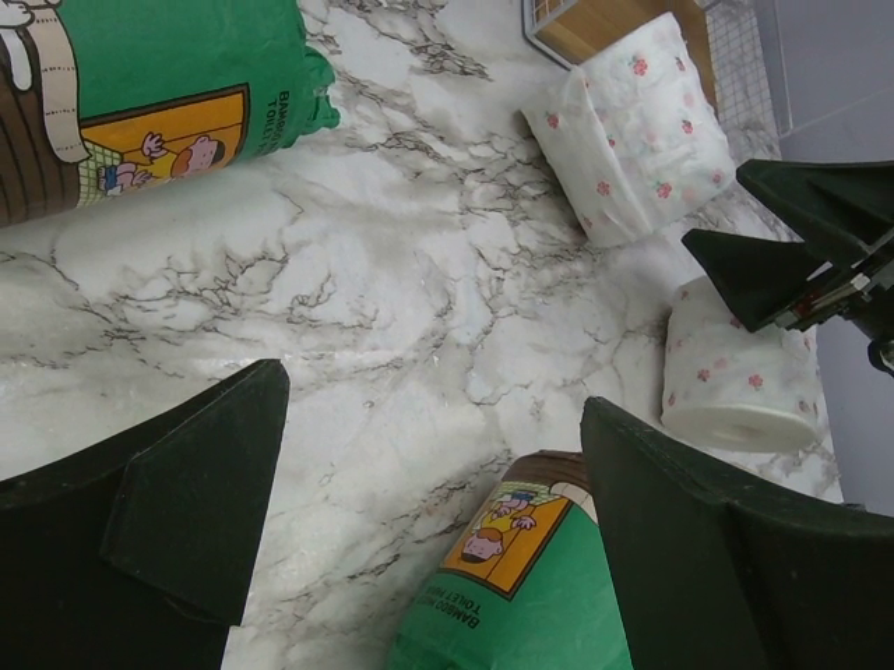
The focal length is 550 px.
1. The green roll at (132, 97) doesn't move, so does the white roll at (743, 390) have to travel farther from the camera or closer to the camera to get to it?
Closer
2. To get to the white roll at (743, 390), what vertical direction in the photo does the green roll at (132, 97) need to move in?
Down
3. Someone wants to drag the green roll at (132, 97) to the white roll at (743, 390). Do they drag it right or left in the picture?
Right
